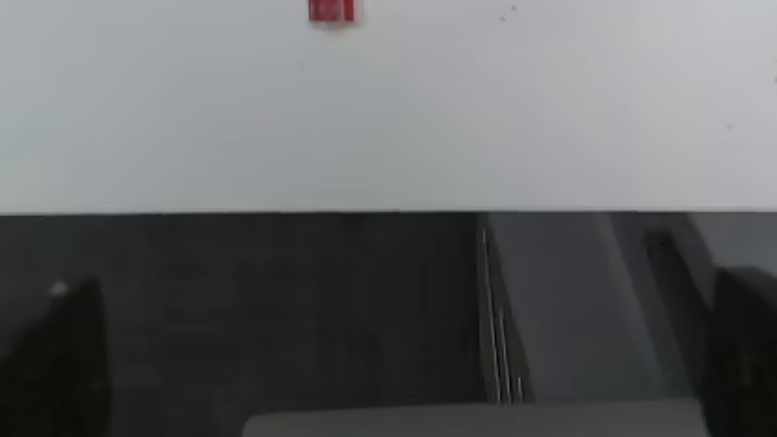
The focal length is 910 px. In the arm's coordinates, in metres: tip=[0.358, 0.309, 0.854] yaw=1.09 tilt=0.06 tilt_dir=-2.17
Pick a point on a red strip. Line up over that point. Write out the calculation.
Red strip: pixel (322, 2)
Spot straight below the gripper: (426, 101)
Offset right in the picture ≈ -0.023 m
Offset up in the picture ≈ 0.023 m
Picture right, in the arm's axes = (cos(yaw), sin(yaw)) = (cos(1.09), sin(1.09)) = (0.462, 0.887)
Picture up, in the arm's axes = (-sin(yaw), cos(yaw)) = (-0.887, 0.462)
Move = offset right · picture right + offset up · picture up = -0.023 · (0.462, 0.887) + 0.023 · (-0.887, 0.462) = (-0.031, -0.010) m
Target = tip + move = (0.358, 0.309) + (-0.031, -0.010) = (0.327, 0.299) m
Length of the move = √((-0.031)² + (-0.010)²) = 0.033 m
Lined up before moving (within 0.02 m)? 0.033 ≥ 0.02, so no
